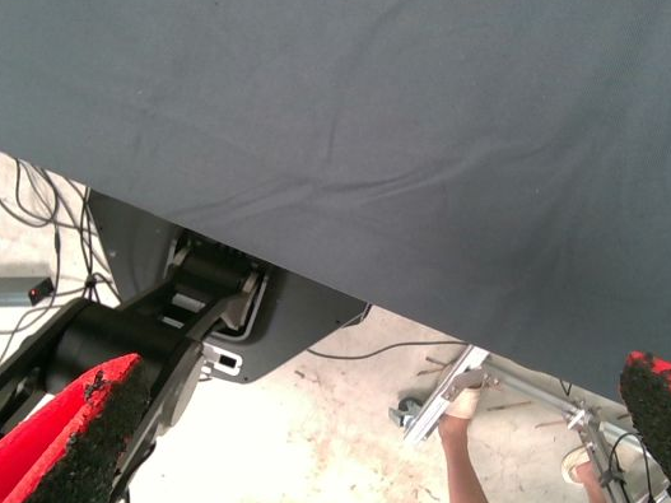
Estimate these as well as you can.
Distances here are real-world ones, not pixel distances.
Measure how far the point at (593,383) and the point at (494,255) are from each other.
Answer: 11.3 centimetres
For this image, determine the depth of the point at (513,310).
Answer: 30.2 centimetres
am i right that the point at (593,383) is further from camera than the point at (515,437)
Answer yes or no.
Answer: no
Can you tell me whether the point at (643,115) or the point at (149,175) is closer to the camera?
Answer: the point at (643,115)
